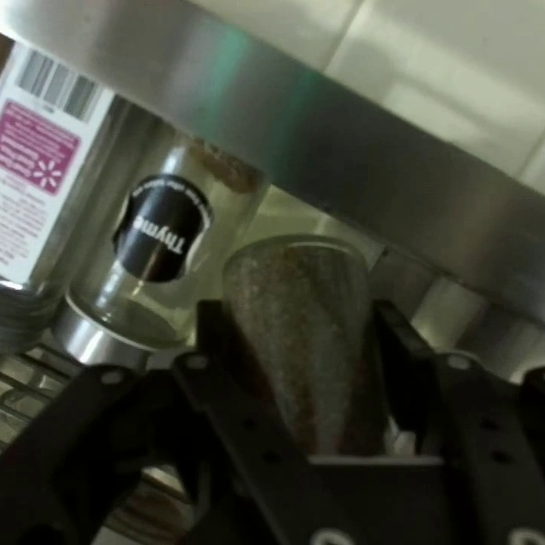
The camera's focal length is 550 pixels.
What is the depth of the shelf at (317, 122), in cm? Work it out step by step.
Physical span ≈ 2.5 cm
Endpoints: (282, 188), (339, 84)
Span in the image = √((339 - 282)² + (188 - 84)²) = 119 px
Distance = focal length · physical span / span in the image = 550 · 2.5 / 119 = 11.6 cm
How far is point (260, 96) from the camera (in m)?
0.121
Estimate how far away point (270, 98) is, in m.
0.121
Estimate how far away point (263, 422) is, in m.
0.096
